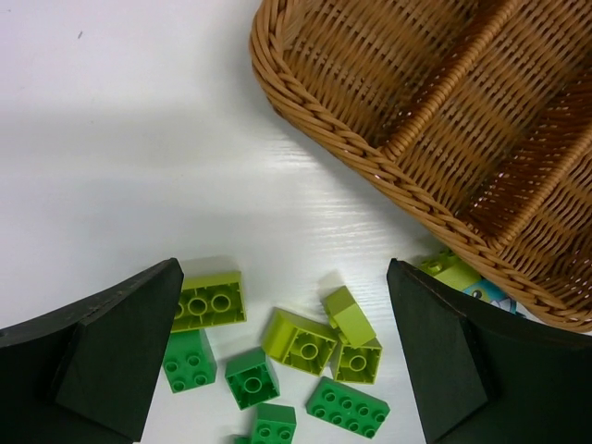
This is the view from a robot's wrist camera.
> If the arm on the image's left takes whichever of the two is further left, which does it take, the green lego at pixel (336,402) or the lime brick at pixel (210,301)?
the lime brick
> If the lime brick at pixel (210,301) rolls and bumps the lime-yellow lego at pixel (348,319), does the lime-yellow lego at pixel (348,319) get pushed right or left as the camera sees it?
right
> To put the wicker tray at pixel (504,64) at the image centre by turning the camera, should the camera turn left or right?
right
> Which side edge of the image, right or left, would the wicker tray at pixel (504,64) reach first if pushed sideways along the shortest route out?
right
